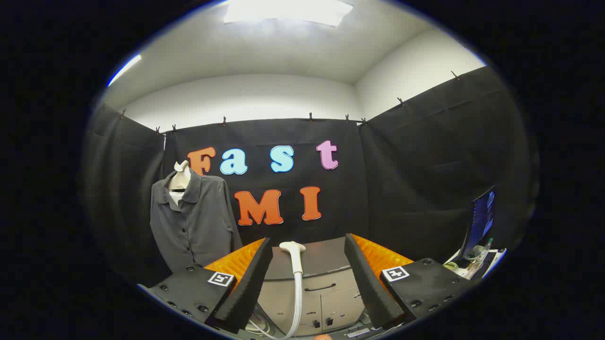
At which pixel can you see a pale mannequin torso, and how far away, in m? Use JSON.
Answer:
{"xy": [179, 177], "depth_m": 0.477}

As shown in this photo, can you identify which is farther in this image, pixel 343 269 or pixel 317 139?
pixel 317 139

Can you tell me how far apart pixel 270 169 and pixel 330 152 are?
59.0 centimetres

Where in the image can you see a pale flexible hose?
[297, 302]

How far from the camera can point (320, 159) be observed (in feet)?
4.58

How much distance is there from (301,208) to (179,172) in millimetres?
1008

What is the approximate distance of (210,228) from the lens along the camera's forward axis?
459mm

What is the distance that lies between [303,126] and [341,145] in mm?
423

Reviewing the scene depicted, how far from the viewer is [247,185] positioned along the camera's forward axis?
116.5cm

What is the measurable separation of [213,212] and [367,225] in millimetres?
1459

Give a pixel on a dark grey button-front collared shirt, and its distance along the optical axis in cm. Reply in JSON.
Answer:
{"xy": [194, 222], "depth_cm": 43.2}

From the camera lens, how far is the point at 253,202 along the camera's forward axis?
115.6 cm

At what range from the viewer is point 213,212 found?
0.49m

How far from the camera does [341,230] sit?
1342mm

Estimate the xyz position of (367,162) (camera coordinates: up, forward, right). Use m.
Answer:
(0.114, 1.480, 0.628)

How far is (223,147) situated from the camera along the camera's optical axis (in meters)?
1.14

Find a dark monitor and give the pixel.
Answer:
(482, 220)

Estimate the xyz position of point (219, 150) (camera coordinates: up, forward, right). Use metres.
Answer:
(0.214, 1.127, -0.745)

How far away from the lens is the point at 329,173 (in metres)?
1.40

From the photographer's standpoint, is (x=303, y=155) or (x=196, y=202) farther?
(x=303, y=155)
